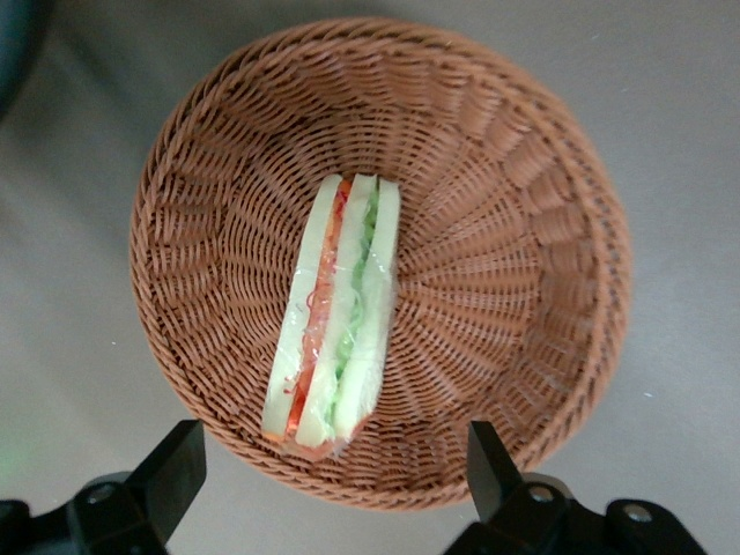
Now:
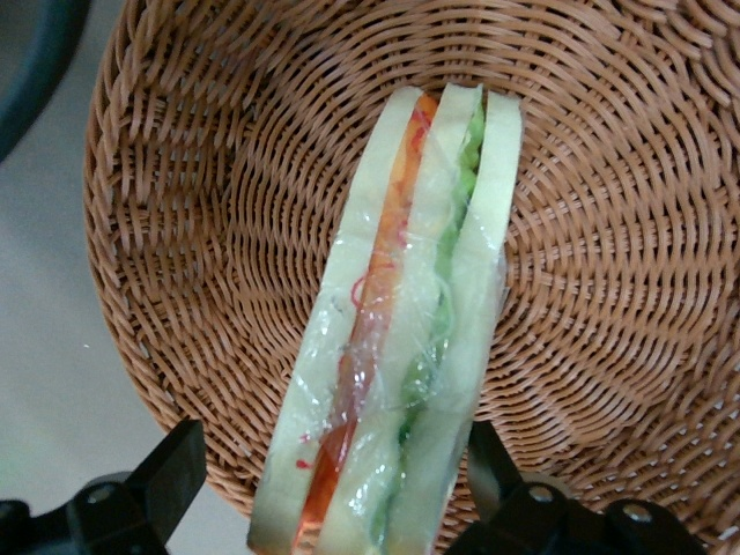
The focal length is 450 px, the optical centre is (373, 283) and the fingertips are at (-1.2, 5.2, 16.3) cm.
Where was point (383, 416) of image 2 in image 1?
[328, 363]
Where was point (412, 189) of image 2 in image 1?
[337, 240]
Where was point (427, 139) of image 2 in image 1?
[345, 209]
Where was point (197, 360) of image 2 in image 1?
[201, 348]
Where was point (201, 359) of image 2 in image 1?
[204, 347]
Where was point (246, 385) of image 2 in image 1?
[235, 366]
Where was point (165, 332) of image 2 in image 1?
[180, 328]
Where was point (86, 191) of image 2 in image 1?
[131, 236]
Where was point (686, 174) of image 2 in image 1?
[502, 227]
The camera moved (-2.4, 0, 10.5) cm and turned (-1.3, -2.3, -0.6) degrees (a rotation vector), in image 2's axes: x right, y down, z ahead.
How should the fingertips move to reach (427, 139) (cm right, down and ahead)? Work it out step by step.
Same point in image 1: (345, 209)
Lens distortion: small
Corrected for the turn = (345, 209) rotated by (1.3, 2.3, 0.6) degrees = (364, 198)
Shift in x = 364 - 427 = -63 px
Pixels from centre = 364 - 373 = -9 px
Depth = (focal length * move right - pixels from centre * move ahead) / shift = (450 * (-2.4) - (-9) * 10.5) / (-63) = (-1080 - (-94.5)) / (-63) = -985.5 / (-63) = 15.6 cm
Right of the camera = (x - centre x) * depth / focal length = (427 - 373) * 15.6 / 450 = 1.9 cm
Down from the camera = (y - centre y) * depth / focal length = (139 - 283) * 15.6 / 450 = -5.0 cm
From the fingertips = (right, down, depth) - fingertips = (1.9, -5.0, 15.6) - (-1.2, 5.2, 16.3) = (3.1, -10.2, -0.7) cm
Is that point where the fingertips would close? no
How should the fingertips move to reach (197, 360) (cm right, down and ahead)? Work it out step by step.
Same point in image 1: (201, 348)
Lens distortion: small
Corrected for the turn = (201, 348) rotated by (1.3, 2.3, 0.6) degrees = (221, 335)
Shift in y = 335 - 360 = -25 px
Pixels from centre = 335 - 283 = 52 px
Depth = (focal length * move down - pixels from centre * move ahead) / shift = (450 * 0 - 52 * 10.5) / (-25) = (0 - 546) / (-25) = -546 / (-25) = 21.8 cm
Right of the camera = (x - centre x) * depth / focal length = (197 - 373) * 21.8 / 450 = -8.5 cm
Down from the camera = (y - centre y) * depth / focal length = (360 - 283) * 21.8 / 450 = 3.7 cm
From the fingertips = (right, down, depth) - fingertips = (-8.5, 3.7, 21.8) - (-1.2, 5.2, 16.3) = (-7.3, -1.5, 5.5) cm
Is that point where the fingertips would close? no
